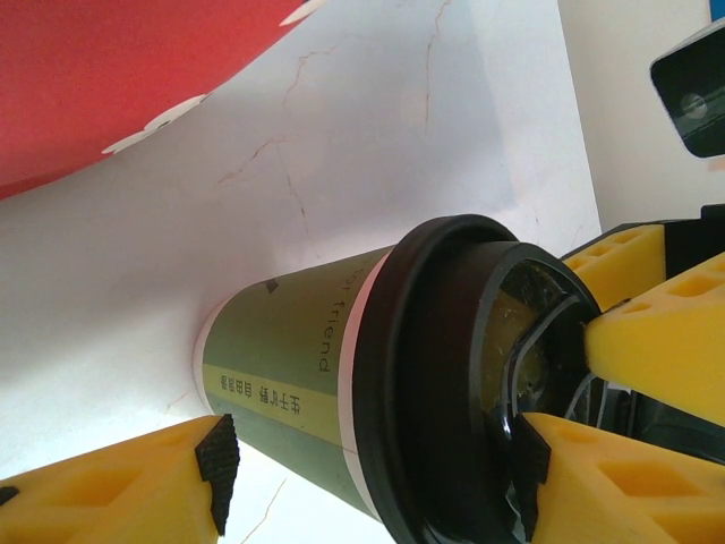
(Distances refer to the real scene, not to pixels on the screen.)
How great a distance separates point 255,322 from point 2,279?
0.08m

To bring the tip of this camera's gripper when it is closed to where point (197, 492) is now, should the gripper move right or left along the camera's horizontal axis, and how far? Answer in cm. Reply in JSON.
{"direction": "left", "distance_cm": 3.0}

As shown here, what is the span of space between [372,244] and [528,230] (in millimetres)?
207

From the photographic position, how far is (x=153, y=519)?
0.202 feet

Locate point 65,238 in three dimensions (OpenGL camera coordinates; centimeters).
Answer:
(-9.7, 1.1, -14.3)

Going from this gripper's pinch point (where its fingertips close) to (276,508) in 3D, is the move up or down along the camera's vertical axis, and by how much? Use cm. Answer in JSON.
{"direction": "down", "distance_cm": 6.8}

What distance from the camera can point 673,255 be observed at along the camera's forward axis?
169mm

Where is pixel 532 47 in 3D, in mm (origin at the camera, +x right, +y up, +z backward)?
(166, 219, -431)

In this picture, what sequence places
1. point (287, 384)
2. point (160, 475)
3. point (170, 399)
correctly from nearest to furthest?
point (160, 475)
point (287, 384)
point (170, 399)

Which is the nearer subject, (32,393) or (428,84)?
(32,393)

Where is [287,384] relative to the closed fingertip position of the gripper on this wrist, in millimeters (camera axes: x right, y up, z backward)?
(-21, 6, -20)

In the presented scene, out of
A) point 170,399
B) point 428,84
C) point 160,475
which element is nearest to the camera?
point 160,475

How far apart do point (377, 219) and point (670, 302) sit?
161mm

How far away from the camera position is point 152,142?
165 mm

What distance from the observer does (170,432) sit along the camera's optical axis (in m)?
0.08

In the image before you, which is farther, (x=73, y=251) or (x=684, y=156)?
(x=684, y=156)

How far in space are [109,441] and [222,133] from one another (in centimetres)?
12.4

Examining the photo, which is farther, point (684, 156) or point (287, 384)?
point (684, 156)

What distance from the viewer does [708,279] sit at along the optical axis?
0.12 meters

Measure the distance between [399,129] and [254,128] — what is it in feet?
0.34

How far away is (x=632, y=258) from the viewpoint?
167 millimetres

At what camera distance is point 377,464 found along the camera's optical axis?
8.7cm

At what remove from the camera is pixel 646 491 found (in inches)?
2.71

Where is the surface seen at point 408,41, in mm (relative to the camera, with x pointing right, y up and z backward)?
(29, 148, -285)

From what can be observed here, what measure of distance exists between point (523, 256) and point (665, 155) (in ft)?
1.80

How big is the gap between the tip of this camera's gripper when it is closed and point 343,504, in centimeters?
15.3

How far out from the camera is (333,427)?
9.8 cm
